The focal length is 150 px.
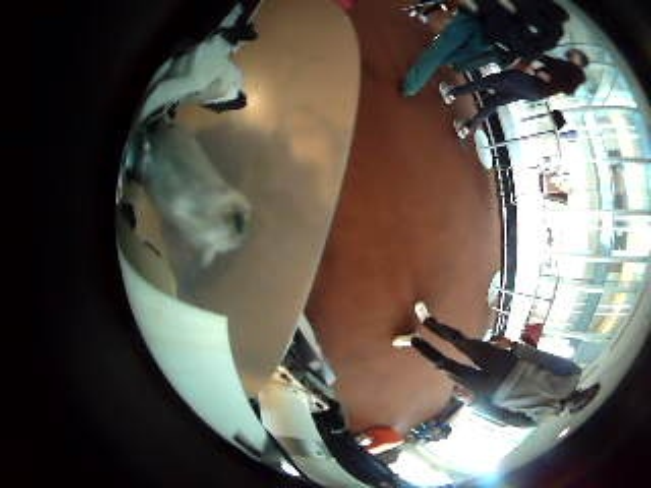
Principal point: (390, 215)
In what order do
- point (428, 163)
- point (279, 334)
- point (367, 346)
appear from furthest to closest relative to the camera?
point (428, 163) → point (367, 346) → point (279, 334)

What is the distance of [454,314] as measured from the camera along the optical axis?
1444 mm

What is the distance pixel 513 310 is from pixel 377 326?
2707 mm

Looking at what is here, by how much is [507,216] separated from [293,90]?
3040 mm

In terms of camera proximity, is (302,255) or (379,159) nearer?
(302,255)

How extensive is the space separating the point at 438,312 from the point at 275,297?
156.0 cm

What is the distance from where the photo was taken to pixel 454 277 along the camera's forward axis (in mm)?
1397

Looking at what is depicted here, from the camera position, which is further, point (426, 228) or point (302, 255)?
point (426, 228)

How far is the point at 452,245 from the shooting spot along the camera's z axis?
1364mm

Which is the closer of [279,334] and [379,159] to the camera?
[279,334]

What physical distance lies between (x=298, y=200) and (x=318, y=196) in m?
0.017

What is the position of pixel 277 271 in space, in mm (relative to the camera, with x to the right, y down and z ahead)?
(-91, 46, 101)

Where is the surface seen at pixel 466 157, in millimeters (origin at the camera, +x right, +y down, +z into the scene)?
(864, -653, 1565)

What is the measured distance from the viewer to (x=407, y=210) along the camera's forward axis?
3.442 ft

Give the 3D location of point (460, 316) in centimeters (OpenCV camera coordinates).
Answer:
(84.0, 122.1, 152.3)

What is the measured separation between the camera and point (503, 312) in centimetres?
207.2

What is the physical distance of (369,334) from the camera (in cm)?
84.5

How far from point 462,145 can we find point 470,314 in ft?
7.033

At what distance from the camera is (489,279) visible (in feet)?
6.417

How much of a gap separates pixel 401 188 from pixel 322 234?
3.032 ft

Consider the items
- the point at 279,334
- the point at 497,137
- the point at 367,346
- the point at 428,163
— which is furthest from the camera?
the point at 497,137

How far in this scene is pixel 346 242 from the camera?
2.635ft

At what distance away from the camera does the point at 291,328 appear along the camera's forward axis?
0.333 feet
